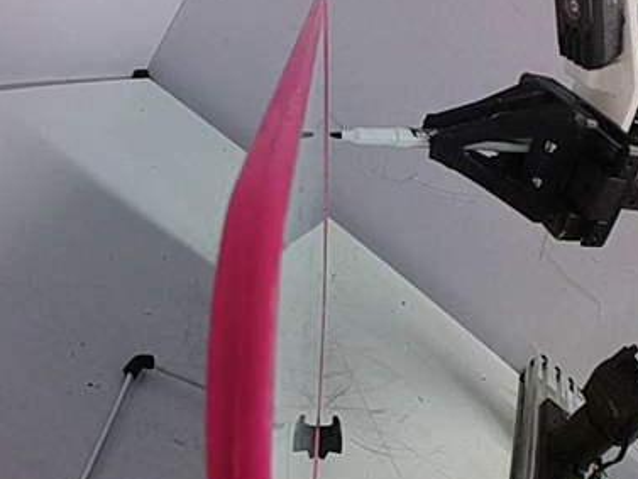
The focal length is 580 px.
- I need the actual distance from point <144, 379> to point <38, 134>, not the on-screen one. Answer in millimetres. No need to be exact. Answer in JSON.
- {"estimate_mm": 318}
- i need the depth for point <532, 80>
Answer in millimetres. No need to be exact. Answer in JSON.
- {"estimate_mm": 310}
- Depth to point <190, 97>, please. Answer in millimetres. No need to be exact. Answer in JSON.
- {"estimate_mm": 878}
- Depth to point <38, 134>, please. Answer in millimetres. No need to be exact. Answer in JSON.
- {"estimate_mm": 552}
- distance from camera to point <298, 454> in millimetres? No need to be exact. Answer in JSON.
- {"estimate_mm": 423}
